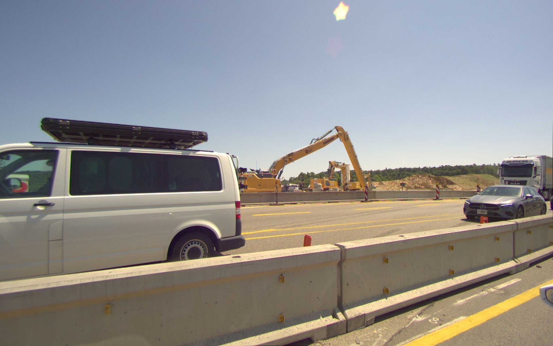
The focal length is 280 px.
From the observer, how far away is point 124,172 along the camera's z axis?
13.2ft

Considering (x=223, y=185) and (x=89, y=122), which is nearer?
(x=89, y=122)

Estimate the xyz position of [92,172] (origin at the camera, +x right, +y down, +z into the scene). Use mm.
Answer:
(-2522, -37, 3849)

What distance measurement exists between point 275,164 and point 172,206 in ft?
72.8

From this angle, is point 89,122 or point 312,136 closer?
point 89,122

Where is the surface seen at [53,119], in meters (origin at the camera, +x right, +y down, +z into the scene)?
(-2.98, -0.70, 3.75)

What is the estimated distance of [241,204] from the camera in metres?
4.83

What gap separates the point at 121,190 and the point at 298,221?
7120 millimetres

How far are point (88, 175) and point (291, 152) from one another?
2387cm

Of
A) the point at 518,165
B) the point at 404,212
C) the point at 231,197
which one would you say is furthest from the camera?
the point at 518,165

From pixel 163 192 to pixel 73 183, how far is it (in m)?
1.09

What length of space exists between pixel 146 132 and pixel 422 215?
38.5 ft

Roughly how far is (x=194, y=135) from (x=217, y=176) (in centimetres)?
71

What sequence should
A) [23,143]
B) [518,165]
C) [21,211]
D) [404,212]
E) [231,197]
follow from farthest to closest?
[518,165] > [404,212] > [231,197] > [23,143] > [21,211]

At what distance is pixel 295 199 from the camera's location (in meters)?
19.2

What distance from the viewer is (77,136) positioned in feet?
13.4

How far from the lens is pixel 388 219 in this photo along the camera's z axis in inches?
421

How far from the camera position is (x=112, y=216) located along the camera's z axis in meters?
3.79

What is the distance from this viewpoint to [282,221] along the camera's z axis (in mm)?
9941

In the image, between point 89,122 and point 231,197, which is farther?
point 231,197

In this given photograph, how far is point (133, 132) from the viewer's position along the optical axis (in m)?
4.16

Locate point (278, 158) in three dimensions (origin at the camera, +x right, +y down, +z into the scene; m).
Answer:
(0.01, -1.50, 26.56)

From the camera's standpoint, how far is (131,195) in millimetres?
3947
